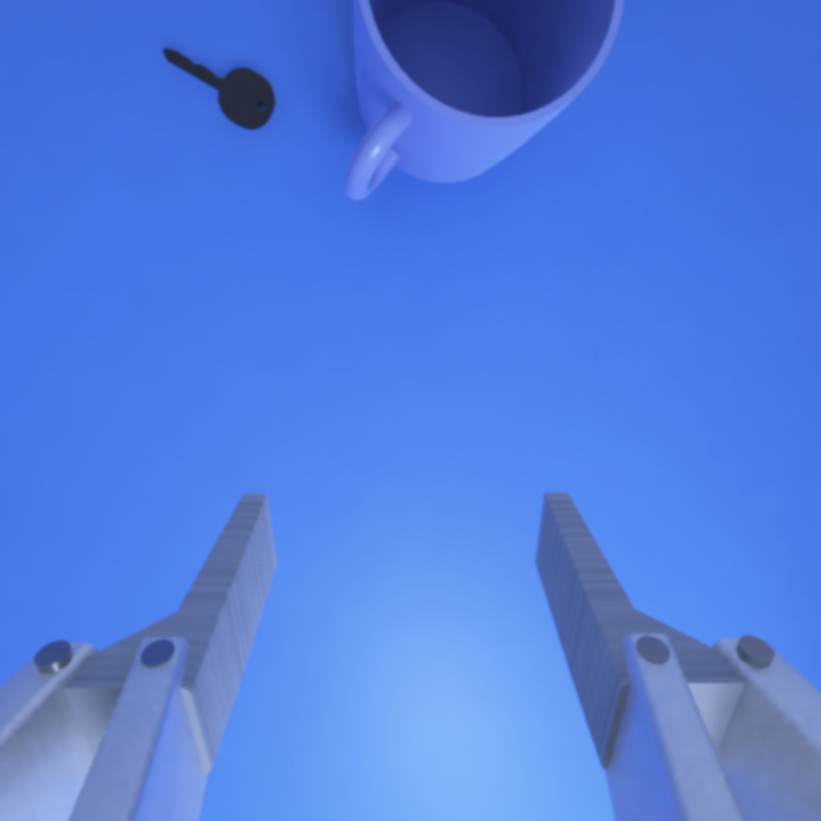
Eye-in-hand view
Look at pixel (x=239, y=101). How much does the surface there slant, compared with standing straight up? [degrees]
90
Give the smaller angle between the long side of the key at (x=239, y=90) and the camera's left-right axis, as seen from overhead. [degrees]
27
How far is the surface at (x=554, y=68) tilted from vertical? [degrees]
3
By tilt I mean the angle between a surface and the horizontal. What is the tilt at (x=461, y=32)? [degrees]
0
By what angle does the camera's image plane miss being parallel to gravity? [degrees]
78
